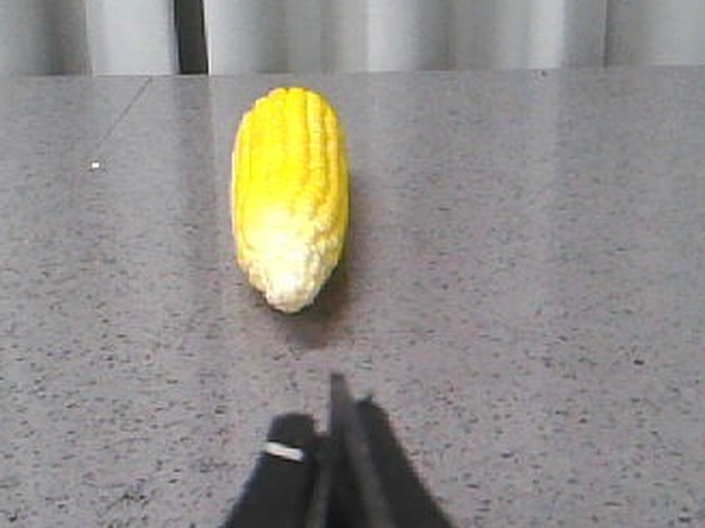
The corn: how far in front of the fingers, along the direction the hand points? Reply in plain English.
26.6cm or so.
Where does the corn sit laterally compared with the fingertips? Reply in plain English.
1.2cm left, approximately.
